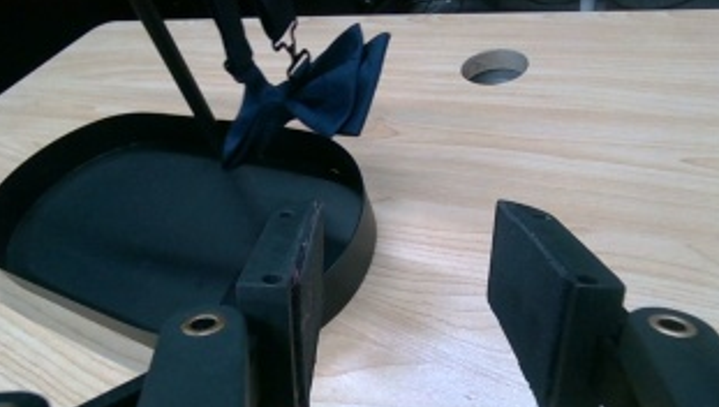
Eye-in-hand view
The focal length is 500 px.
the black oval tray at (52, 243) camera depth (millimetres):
355
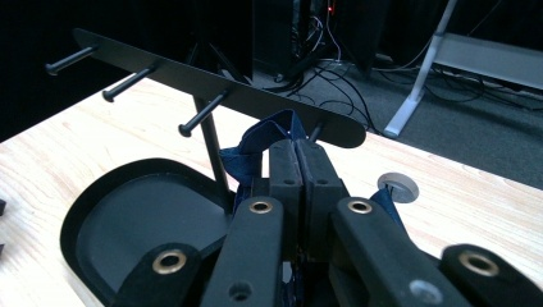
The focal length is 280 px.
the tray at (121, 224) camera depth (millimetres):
322
